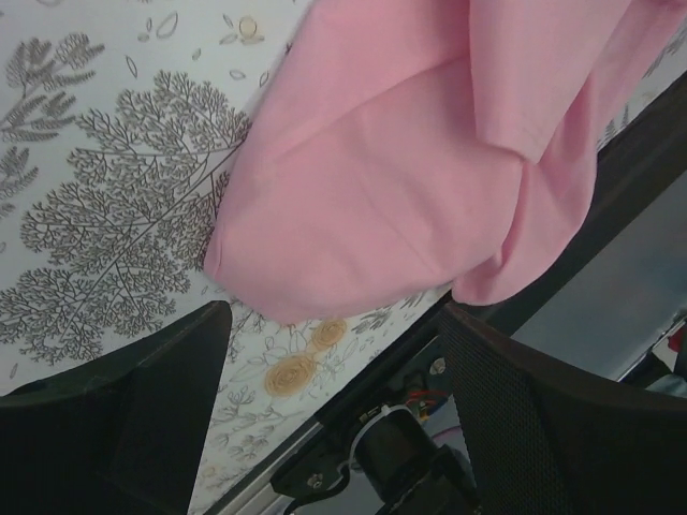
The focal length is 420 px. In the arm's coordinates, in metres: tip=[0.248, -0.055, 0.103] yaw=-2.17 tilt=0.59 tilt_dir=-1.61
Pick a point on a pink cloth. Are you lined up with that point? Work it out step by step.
Pink cloth: pixel (419, 155)
Where the gripper would land: (248, 215)
Offset right in the picture ≈ 0.090 m
Offset up in the picture ≈ 0.022 m
Picture right, in the arm's axes = (cos(yaw), sin(yaw)) = (cos(-2.17), sin(-2.17)) = (-0.564, -0.826)
Picture up, in the arm's axes = (-sin(yaw), cos(yaw)) = (0.826, -0.564)
Move = offset right × picture right + offset up × picture up = 0.090 × (-0.564, -0.826) + 0.022 × (0.826, -0.564) = (-0.033, -0.087) m
Goal = tip + move = (0.248, -0.055) + (-0.033, -0.087) = (0.215, -0.142) m
Distance to move = √((-0.033)² + (-0.087)²) = 0.093 m
Lined up (within 0.02 m)? 0.093 ≥ 0.02, so no
